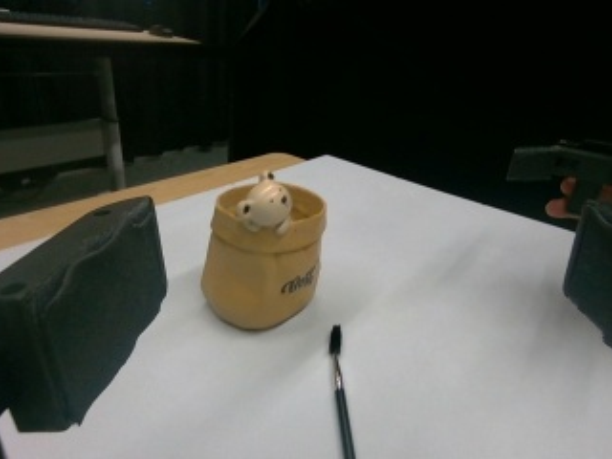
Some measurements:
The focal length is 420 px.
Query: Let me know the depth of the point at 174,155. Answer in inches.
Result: About 98.1 inches
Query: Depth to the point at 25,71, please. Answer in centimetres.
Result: About 165.2 centimetres
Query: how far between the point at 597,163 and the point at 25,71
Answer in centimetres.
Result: About 195.8 centimetres
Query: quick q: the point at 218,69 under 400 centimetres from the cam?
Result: Yep
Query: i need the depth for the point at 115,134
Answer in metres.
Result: About 1.684 metres
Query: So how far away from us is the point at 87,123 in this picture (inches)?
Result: About 68.9 inches
